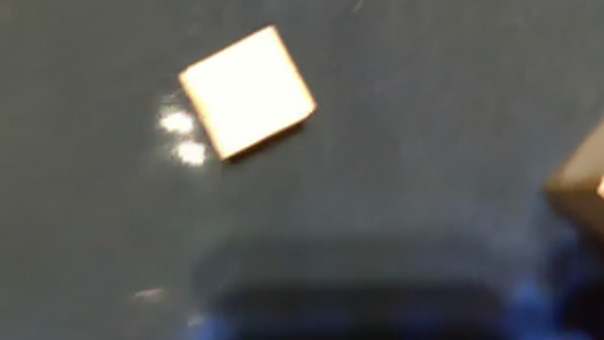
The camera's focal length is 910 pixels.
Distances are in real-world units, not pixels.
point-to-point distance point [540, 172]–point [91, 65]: 157 mm
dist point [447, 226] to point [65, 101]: 137 mm
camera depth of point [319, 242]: 313 mm
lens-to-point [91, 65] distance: 307 mm
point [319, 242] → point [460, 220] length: 48 mm
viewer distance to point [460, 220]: 318 mm
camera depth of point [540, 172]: 321 mm
